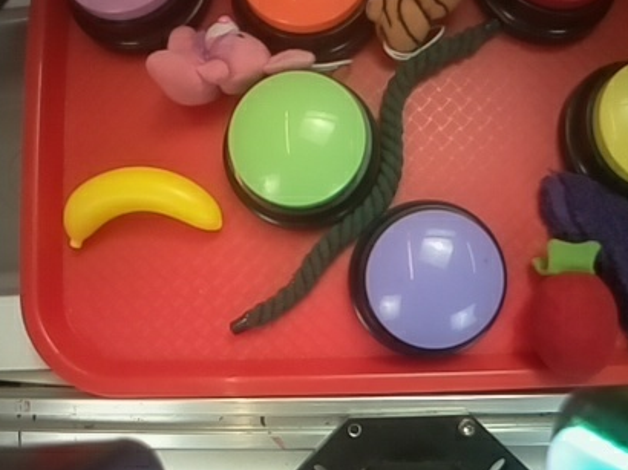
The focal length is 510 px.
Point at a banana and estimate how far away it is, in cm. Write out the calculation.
Location: (140, 201)
Endpoints: (63, 212), (210, 194)
Size in pixels = √((210 − 63)² + (212 − 194)²) = 148 px
True size ≈ 8.2 cm
Distance = focal length × true size ÷ size in pixels = 510 × 8.2 ÷ 148 = 28.3 cm
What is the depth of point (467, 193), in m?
0.28
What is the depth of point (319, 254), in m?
0.28
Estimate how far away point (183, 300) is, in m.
0.28
